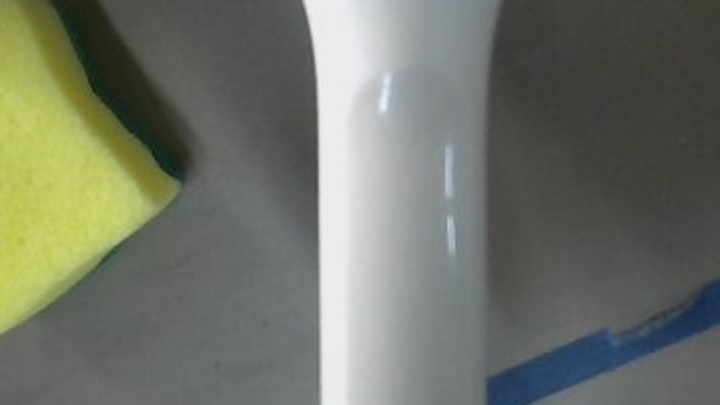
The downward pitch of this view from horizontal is 77°.
